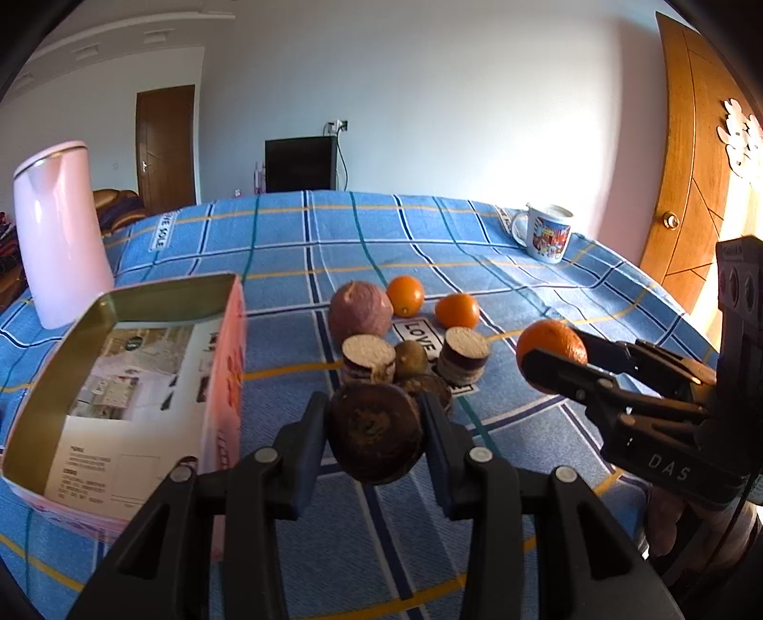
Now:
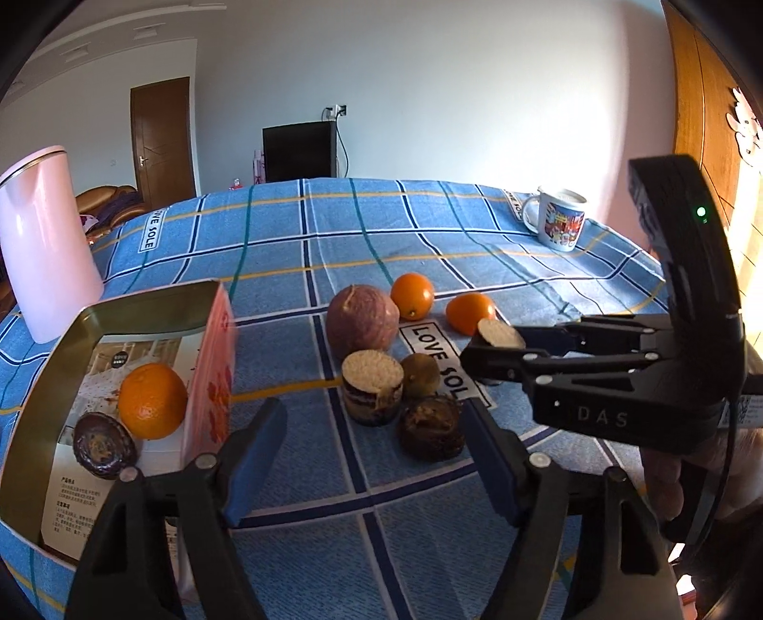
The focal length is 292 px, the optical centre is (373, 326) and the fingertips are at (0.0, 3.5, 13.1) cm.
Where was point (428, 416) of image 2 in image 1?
[417, 388]
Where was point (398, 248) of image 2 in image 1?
[393, 256]
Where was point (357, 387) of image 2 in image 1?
[355, 362]
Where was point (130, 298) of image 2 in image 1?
[148, 288]
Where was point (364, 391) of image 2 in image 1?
[361, 365]
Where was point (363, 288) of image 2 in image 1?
[362, 283]
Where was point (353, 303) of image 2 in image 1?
[353, 295]
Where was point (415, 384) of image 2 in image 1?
[406, 365]
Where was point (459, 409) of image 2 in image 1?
[443, 384]
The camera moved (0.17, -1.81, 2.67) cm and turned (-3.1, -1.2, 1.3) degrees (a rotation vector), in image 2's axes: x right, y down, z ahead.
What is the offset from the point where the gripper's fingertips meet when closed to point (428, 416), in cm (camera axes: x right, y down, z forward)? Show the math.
Match in image 1: (417, 388)
Lens distortion: small
Corrected for the turn = (417, 388) rotated by (3.1, 1.2, -1.3) degrees = (424, 371)
Shift in y = 371 − 416 = -45 px
Pixels from centre = 371 − 326 = 45 px
Depth = (focal length × move down − pixels from centre × move ahead) ÷ shift = (292 × (-1.81) − 45 × 2.67) ÷ (-45) = (-528.52 − 120.15) ÷ (-45) = -648.67 ÷ (-45) = 14.4 cm
Right of the camera ≈ 2.9 cm
Down from the camera ≈ 4.6 cm
From the fingertips = (right, down, depth) − fingertips = (2.9, 4.6, 14.4) − (0.0, 3.5, 13.1) = (2.9, 1.1, 1.3) cm
If I closed now, would that point be between the fingertips? maybe
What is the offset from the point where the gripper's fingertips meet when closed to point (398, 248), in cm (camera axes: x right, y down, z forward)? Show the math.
Match in image 1: (393, 256)
Lens distortion: too large to triangulate
Estimated depth ≈ 34.8 cm
Right of the camera ≈ 3.1 cm
Down from the camera ≈ -9.6 cm
From the fingertips = (right, down, depth) − fingertips = (3.1, -9.6, 34.8) − (0.0, 3.5, 13.1) = (3.1, -13.1, 21.7) cm
If I closed now, would that point be between the fingertips? no
